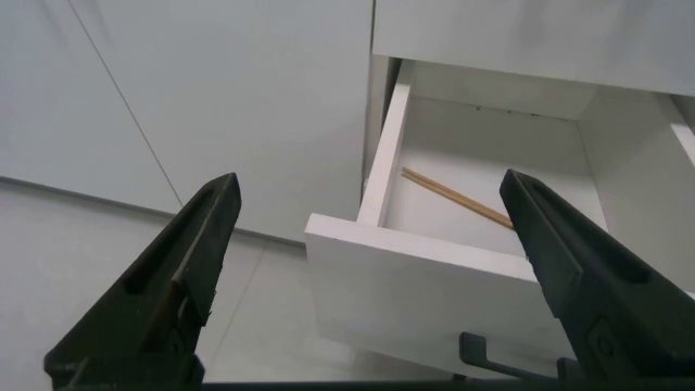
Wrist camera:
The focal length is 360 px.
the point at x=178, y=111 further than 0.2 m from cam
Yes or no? Yes.
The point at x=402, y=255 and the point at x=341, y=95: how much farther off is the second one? Around 0.200 m.
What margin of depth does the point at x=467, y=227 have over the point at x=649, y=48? Around 0.134 m.
